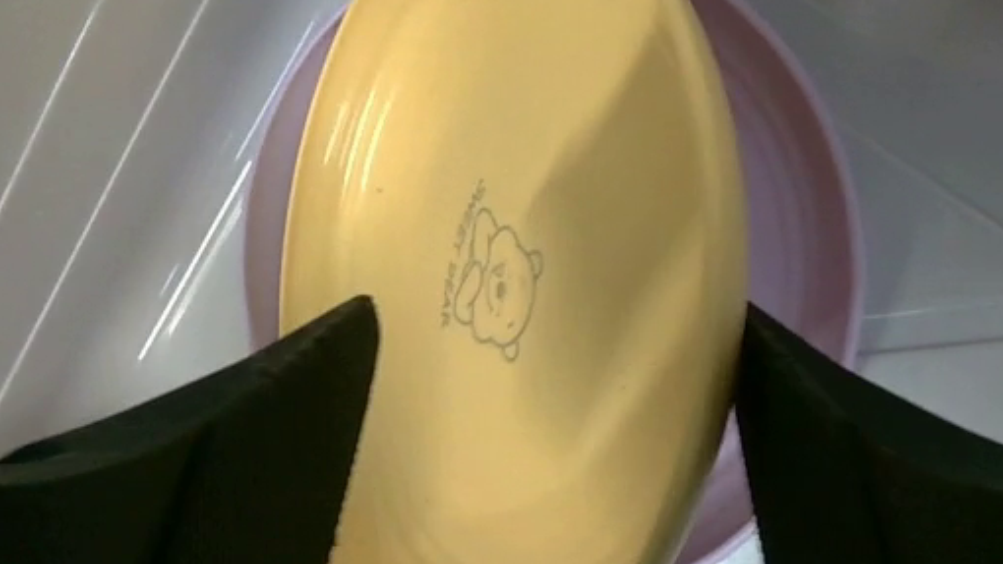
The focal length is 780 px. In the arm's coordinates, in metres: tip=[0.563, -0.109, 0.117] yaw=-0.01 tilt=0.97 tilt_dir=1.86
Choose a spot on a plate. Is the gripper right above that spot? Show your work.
Plate: pixel (520, 169)
Spot straight below the gripper: (574, 312)
Error right in the picture ≈ -0.017 m
Error up in the picture ≈ 0.032 m
Picture right, in the arm's axes = (cos(yaw), sin(yaw)) = (cos(-0.01), sin(-0.01)) = (1.000, -0.010)
Picture up, in the arm's axes = (-sin(yaw), cos(yaw)) = (0.010, 1.000)
Move = error right × picture right + error up × picture up = -0.017 × (1.000, -0.010) + 0.032 × (0.010, 1.000) = (-0.017, 0.032) m
New position = tip + move = (0.563, -0.109) + (-0.017, 0.032) = (0.546, -0.077) m
Length of the move = √((-0.017)² + 0.032²) = 0.036 m
Lined up (within 0.02 m)? 0.036 ≥ 0.02, so no
